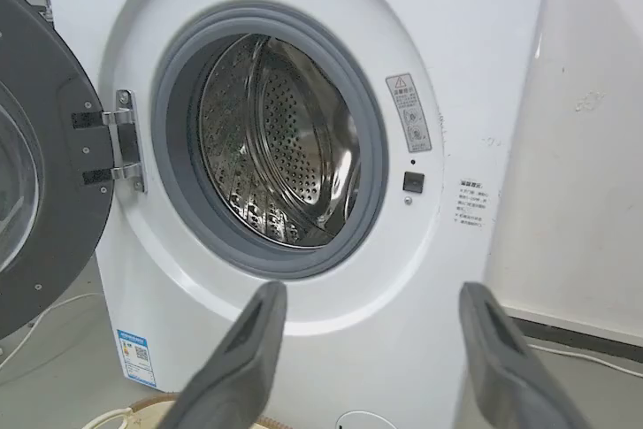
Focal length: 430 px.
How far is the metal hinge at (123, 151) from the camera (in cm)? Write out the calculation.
Real span ≈ 11.5 cm
Edges: (115, 96), (128, 181)
Span in pixels = sqrt((128 - 115)^2 + (181 - 96)^2) = 86 px
Depth = focal length * real span / span in pixels = 430 * 11.5 / 86 = 57.5 cm
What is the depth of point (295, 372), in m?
0.639
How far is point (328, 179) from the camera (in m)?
0.918
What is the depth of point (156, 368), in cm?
76.6
